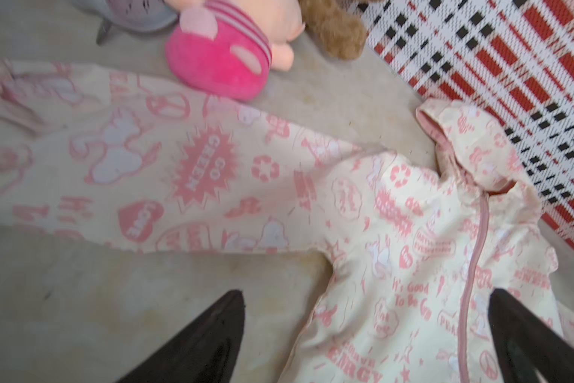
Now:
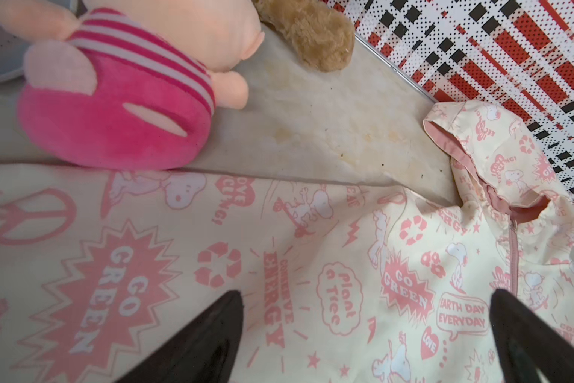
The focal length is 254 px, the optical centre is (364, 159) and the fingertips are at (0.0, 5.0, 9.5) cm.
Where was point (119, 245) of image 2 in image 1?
[213, 134]
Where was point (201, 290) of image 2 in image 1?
[254, 180]
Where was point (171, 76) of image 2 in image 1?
[252, 38]
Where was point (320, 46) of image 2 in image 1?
[341, 39]
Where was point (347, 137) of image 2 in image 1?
[355, 112]
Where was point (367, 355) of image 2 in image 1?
[362, 237]
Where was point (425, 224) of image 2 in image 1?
[409, 172]
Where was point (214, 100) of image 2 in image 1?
[271, 61]
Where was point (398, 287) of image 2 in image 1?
[386, 211]
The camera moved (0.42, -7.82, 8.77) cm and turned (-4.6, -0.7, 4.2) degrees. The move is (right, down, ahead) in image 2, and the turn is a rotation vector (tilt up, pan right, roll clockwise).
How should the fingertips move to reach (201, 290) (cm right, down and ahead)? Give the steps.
Same point in image 1: (254, 180)
Lens distortion: small
Without the rotation = (254, 180) rotated by (4.6, 0.7, -4.2) degrees = (259, 167)
Parallax in y = 167 - 290 = -123 px
Pixels from centre = 167 - 159 = 8 px
Depth = (focal length · move down - pixels from centre · move ahead) / parallax = (254 · (-7.82) - 8 · 8.77) / (-123) = (-1986.28 - 70.16) / (-123) = -2056.44 / (-123) = 16.7 cm
Right of the camera ≈ -10.8 cm
Down from the camera ≈ 8.0 cm
Offset = (right, down, depth) - fingertips = (-10.8, 8.0, 16.7) - (0.0, 5.0, 9.5) = (-10.8, 3.0, 7.2) cm
Would closing now pinch that exact spot? no
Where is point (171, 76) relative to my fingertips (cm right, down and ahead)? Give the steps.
Same point in image 1: (252, 38)
Lens distortion: small
Without the rotation = (252, 38) rotated by (4.6, 0.7, -4.2) degrees = (242, 22)
Parallax in x = 242 - 171 = 71 px
Pixels from centre = 242 - 364 = -122 px
Depth = (focal length · move right - pixels from centre · move ahead) / parallax = (254 · 0.42 - (-122) · 8.77) / 71 = (106.68 - (-1069.94)) / 71 = 1176.62 / 71 = 16.6 cm
Right of the camera ≈ -12.7 cm
Down from the camera ≈ -5.1 cm
Offset = (right, down, depth) - fingertips = (-12.7, -5.1, 16.6) - (0.0, 5.0, 9.5) = (-12.7, -10.1, 7.1) cm
Would closing now pinch that exact spot? no
